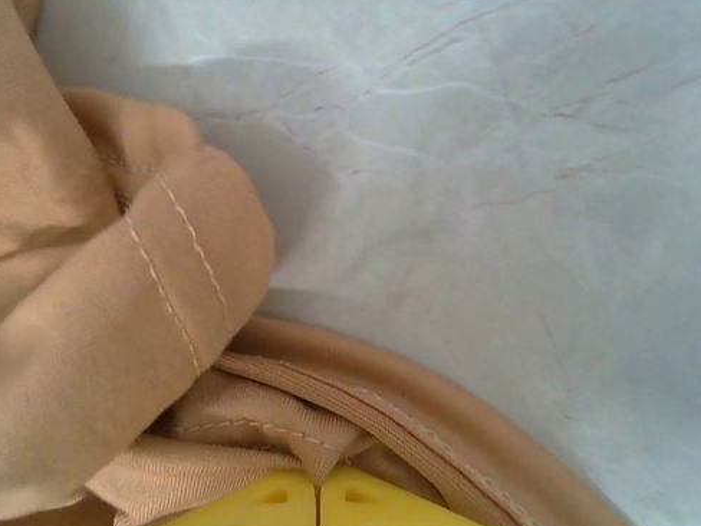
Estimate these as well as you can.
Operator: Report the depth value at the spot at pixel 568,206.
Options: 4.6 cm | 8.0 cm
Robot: 8.0 cm
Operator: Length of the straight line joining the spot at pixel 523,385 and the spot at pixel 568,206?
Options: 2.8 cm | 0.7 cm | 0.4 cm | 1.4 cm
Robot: 2.8 cm
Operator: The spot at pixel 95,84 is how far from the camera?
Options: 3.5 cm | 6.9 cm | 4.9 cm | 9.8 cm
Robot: 9.8 cm
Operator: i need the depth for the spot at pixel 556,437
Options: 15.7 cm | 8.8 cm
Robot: 8.8 cm
